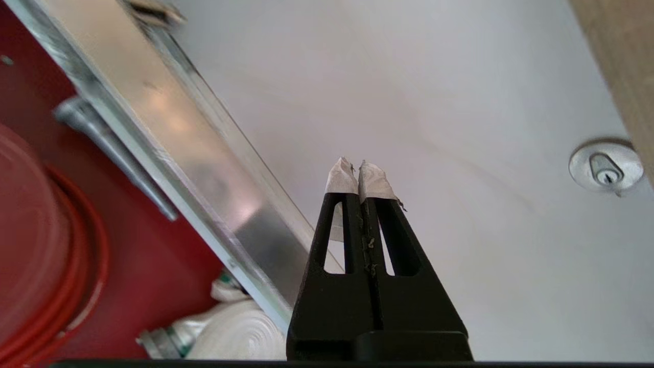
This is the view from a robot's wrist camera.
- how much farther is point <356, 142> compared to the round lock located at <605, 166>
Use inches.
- 3.9 in
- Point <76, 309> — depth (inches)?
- 22.0 in
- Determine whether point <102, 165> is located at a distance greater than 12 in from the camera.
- yep
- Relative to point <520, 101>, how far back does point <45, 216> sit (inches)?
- 7.9 in
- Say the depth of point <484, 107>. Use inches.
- 11.5 in
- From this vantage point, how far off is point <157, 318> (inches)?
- 25.5 in
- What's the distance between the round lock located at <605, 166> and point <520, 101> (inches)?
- 3.4 in
